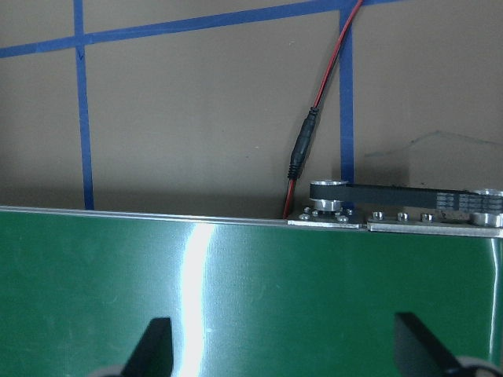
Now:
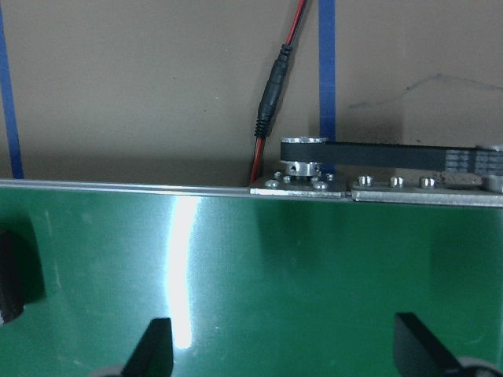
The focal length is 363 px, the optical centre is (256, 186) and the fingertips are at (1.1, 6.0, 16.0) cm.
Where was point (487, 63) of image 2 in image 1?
[476, 123]
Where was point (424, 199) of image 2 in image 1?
[423, 230]
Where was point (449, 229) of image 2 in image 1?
[443, 254]
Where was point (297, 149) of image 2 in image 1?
[324, 190]
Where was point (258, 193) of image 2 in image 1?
[294, 224]
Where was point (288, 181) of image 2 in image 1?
[316, 215]
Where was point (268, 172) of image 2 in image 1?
[299, 207]
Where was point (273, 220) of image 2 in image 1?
[298, 245]
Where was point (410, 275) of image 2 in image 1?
[413, 290]
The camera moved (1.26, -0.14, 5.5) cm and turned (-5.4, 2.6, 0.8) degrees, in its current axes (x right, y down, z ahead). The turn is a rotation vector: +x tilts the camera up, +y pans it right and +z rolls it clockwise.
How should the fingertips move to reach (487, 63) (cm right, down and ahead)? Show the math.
Match in image 1: (476, 123)
Lens distortion: small
Corrected for the turn = (476, 123) rotated by (5.4, -2.6, -0.8) degrees = (457, 86)
Disparity in x = 457 − 487 = -30 px
Pixels from centre = 457 − 256 = 201 px
Depth = (focal length × move right − pixels from centre × move ahead) / disparity = (363 × 1.26 − 201 × 5.5) / (-30) = (457.38 − 1105.5) / (-30) = -648.12 / (-30) = 21.6 cm
Right of the camera = (x − centre x) × depth / focal length = (487 − 256) × 21.6 / 363 = 13.7 cm
Down from the camera = (y − centre y) × depth / focal length = (63 − 186) × 21.6 / 363 = -7.3 cm
From the fingertips = (right, down, depth) − fingertips = (13.7, -7.3, 21.6) − (1.1, 6.0, 16.0) = (12.6, -13.3, 5.6) cm
Between the fingers? no
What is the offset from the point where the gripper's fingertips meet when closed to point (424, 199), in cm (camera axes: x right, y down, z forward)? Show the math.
Match in image 1: (423, 230)
Lens distortion: small
Corrected for the turn = (423, 230) rotated by (5.4, -2.6, -0.8) degrees = (403, 193)
Disparity in x = 403 − 424 = -21 px
Pixels from centre = 403 − 256 = 147 px
Depth = (focal length × move right − pixels from centre × move ahead) / disparity = (363 × 1.26 − 147 × 5.5) / (-21) = (457.38 − 808.5) / (-21) = -351.12 / (-21) = 16.7 cm
Right of the camera = (x − centre x) × depth / focal length = (424 − 256) × 16.7 / 363 = 7.7 cm
Down from the camera = (y − centre y) × depth / focal length = (199 − 186) × 16.7 / 363 = 0.6 cm
From the fingertips = (right, down, depth) − fingertips = (7.7, 0.6, 16.7) − (1.1, 6.0, 16.0) = (6.6, -5.4, 0.7) cm
Between the fingers? no
